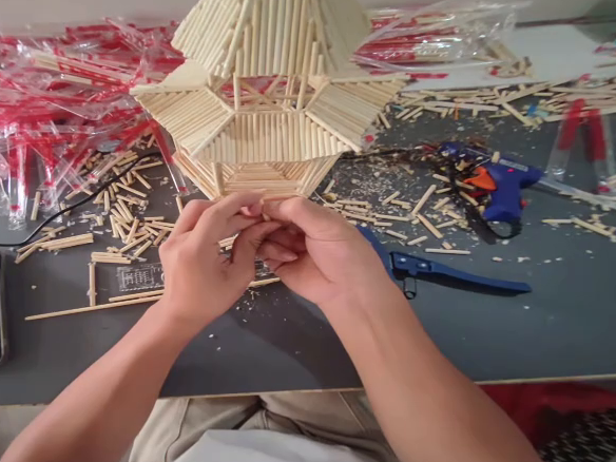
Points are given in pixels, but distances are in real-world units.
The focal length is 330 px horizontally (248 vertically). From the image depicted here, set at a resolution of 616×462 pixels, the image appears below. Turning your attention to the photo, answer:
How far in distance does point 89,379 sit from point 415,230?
1.197 ft

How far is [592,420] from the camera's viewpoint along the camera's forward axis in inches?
21.10

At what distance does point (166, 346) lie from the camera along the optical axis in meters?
0.221

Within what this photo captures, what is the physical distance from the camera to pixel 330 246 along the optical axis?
0.233m

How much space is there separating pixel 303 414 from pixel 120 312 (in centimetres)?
25.2

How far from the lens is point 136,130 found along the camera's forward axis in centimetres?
40.8

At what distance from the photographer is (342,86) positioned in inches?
13.05

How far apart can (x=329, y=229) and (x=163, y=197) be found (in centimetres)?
22.7

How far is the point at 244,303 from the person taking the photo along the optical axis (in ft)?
1.026

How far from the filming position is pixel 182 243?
0.676 ft

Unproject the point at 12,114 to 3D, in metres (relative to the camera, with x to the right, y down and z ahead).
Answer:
(-0.345, -0.187, 0.345)

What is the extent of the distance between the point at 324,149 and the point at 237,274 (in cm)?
15.1

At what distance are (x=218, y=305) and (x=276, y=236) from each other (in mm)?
83

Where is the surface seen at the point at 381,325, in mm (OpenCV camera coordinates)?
(51, 90, 250)

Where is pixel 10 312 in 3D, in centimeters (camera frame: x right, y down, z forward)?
(-28.7, 10.2, 25.1)

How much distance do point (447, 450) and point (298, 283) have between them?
0.183 m

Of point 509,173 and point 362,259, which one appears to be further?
point 509,173

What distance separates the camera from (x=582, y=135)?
0.527 meters

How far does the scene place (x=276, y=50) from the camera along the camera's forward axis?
0.790ft
